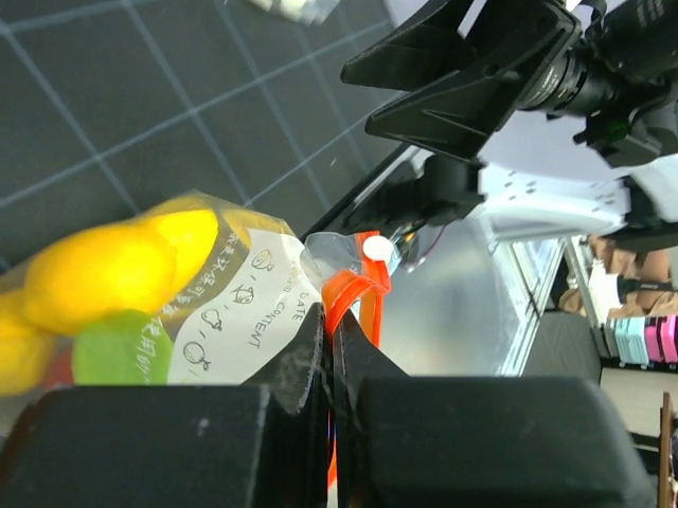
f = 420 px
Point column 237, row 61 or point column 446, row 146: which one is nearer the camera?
Point column 446, row 146.
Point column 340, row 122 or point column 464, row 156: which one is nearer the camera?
Point column 464, row 156.
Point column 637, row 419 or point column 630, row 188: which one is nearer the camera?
Point column 630, row 188.
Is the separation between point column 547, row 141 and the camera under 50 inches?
Yes.
